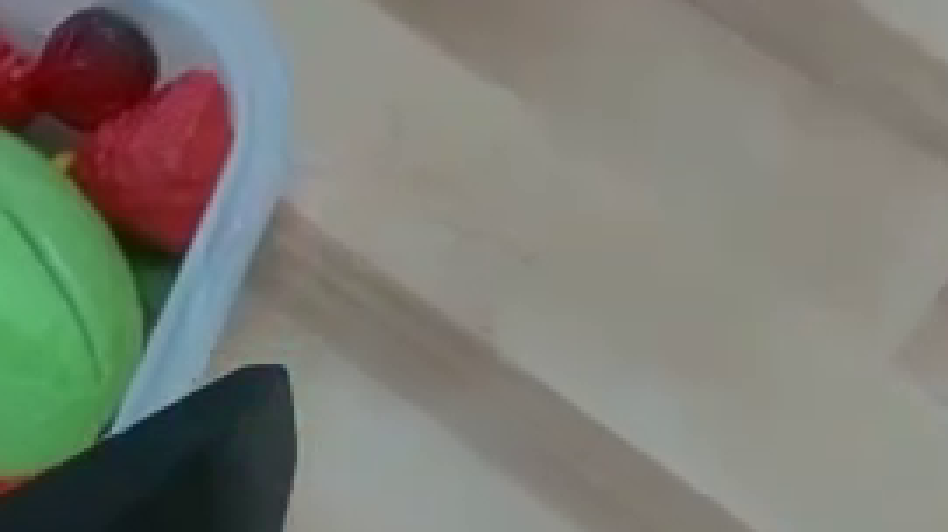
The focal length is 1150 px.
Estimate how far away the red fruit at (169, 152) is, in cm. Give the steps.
True size ≈ 2.2 cm
Endpoints: (111, 123), (217, 176)
Apparent size = √((217 - 111)² + (176 - 123)²) = 119 px
Depth = focal length × true size / apparent size = 1150 × 2.2 / 119 = 21.3 cm
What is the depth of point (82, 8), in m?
0.230
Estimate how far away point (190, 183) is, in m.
0.209
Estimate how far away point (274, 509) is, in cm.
10.0
